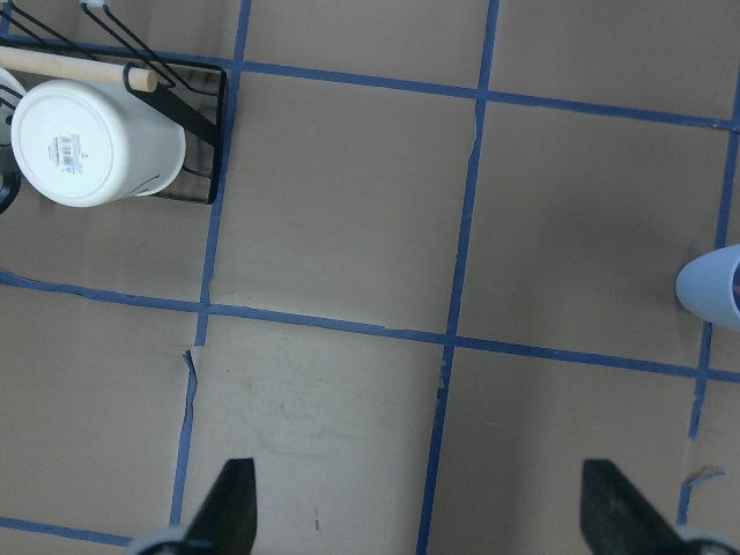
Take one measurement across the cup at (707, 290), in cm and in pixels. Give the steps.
True span: about 6.1 cm
Edge pixels: (707, 252), (707, 322)
Span in pixels = 322 - 252 = 70 px
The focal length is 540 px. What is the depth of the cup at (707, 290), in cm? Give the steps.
Depth = focal length * true span / span in pixels = 540 * 6.1 / 70 = 47.1 cm
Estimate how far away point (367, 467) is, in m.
0.52
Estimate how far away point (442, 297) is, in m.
0.51
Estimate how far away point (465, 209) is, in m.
0.51
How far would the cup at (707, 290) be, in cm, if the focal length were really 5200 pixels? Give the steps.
Depth = focal length * true span / span in pixels = 5200 * 6.1 / 70 = 453.1 cm
